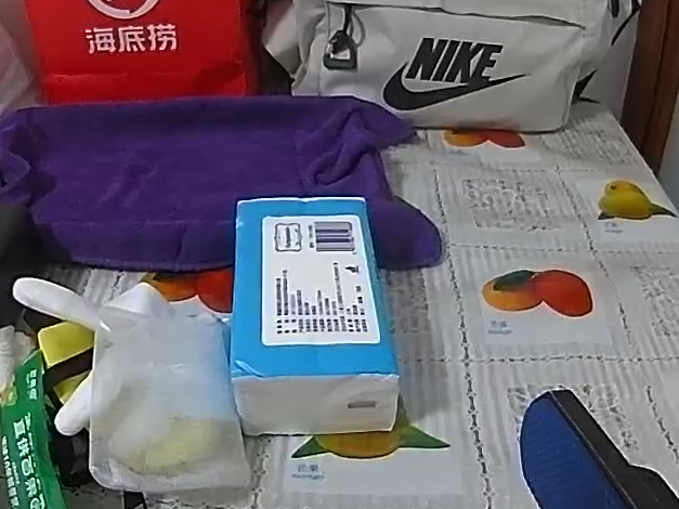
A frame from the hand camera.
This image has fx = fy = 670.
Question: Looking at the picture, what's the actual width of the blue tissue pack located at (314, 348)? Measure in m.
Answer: 0.087 m

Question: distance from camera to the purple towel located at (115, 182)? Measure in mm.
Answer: 594 mm

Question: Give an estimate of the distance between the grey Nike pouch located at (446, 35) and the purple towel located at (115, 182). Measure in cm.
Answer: 34.1 cm

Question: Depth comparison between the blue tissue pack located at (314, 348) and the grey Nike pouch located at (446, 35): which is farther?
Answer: the grey Nike pouch

